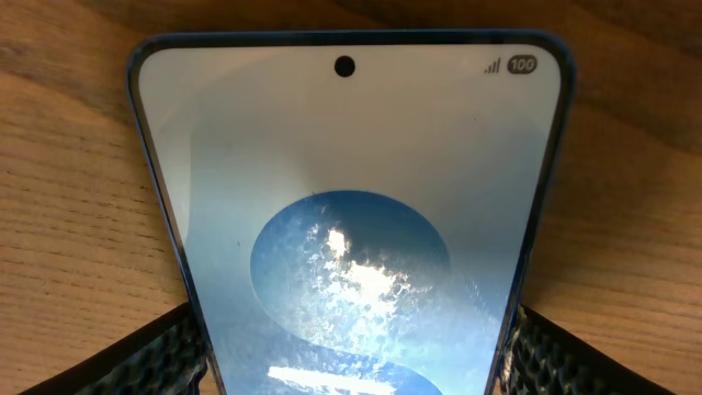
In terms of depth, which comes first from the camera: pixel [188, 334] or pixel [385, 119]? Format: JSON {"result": "pixel [385, 119]"}
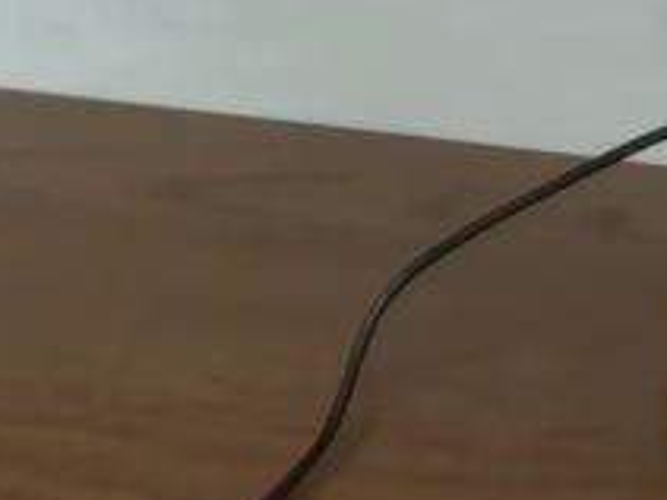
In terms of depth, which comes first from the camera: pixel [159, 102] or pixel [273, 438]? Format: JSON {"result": "pixel [273, 438]"}
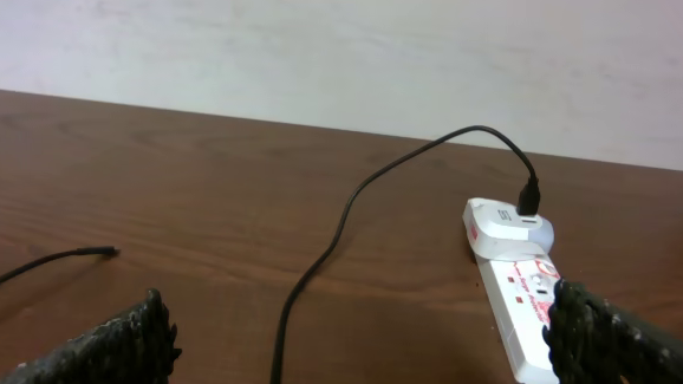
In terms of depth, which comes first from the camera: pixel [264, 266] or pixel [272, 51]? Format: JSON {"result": "pixel [264, 266]"}
